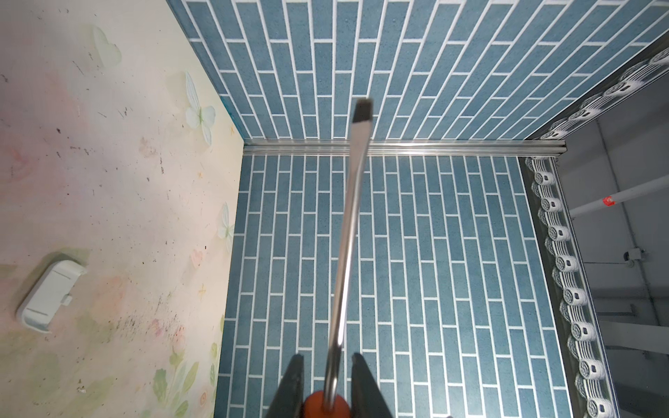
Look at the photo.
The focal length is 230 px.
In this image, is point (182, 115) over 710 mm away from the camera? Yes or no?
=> No
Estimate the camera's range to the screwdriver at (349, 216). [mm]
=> 75
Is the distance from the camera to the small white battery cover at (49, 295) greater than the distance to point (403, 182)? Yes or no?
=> No
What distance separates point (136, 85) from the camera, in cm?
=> 29.9
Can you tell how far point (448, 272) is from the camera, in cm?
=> 63.2
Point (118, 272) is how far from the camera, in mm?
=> 277
